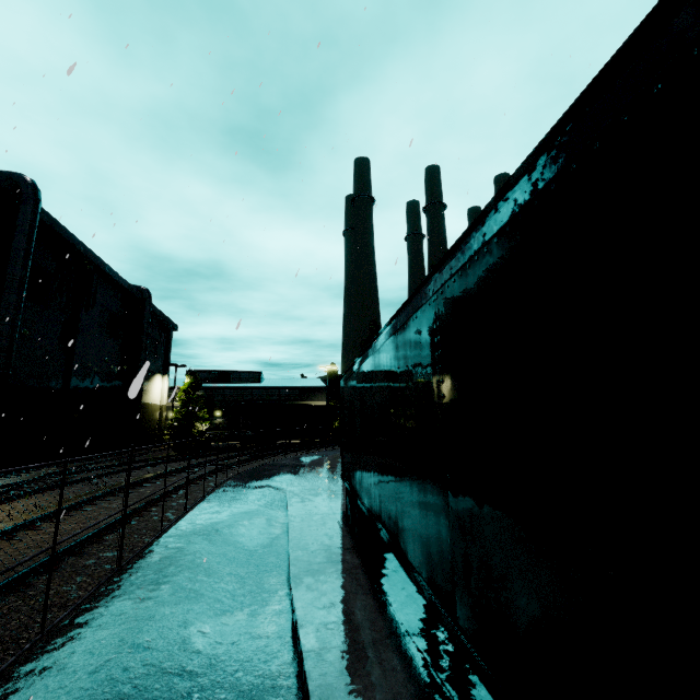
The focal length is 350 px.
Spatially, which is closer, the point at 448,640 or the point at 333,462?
the point at 448,640

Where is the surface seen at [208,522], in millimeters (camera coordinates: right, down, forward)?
(-3807, 4630, 9406)

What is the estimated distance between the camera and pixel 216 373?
52812 mm

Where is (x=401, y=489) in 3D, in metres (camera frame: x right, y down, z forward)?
(0.58, 1.56, 3.92)

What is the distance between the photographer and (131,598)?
534 centimetres

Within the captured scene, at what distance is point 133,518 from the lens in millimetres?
9164

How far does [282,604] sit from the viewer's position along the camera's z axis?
18.8 ft

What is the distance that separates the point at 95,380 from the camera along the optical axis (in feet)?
97.3

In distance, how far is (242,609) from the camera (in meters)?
5.59

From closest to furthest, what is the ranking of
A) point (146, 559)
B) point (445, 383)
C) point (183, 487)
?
point (445, 383) < point (146, 559) < point (183, 487)

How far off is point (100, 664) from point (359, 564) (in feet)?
12.1

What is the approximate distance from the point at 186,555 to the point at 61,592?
211 centimetres

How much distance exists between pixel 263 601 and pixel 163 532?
156 inches

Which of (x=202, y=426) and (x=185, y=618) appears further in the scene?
(x=202, y=426)

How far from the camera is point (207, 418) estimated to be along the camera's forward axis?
48.5 m

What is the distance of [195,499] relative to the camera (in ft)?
39.0

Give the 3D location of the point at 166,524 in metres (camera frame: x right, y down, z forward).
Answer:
(-4.70, 4.48, 8.98)

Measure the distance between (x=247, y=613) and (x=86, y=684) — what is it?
230 centimetres

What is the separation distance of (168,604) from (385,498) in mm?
3701

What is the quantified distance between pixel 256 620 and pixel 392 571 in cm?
221

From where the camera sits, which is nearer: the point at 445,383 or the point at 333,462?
the point at 445,383

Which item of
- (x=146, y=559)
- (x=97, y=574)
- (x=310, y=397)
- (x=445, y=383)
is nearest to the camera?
(x=445, y=383)

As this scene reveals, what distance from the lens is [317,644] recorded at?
3.93 metres
